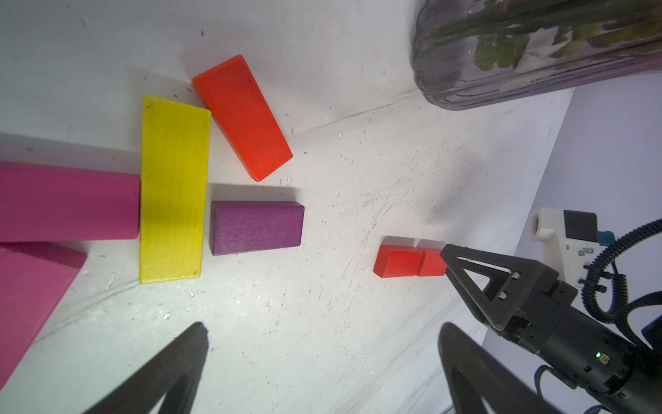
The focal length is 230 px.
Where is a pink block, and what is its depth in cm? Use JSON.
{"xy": [58, 204], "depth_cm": 9.7}
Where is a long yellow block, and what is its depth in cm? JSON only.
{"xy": [176, 124], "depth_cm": 11.3}
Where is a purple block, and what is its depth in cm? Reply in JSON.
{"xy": [251, 226], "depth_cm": 14.7}
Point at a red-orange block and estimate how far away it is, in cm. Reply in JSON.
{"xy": [226, 87], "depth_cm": 12.2}
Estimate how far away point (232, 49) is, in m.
0.129
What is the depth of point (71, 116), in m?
0.103
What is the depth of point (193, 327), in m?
0.089
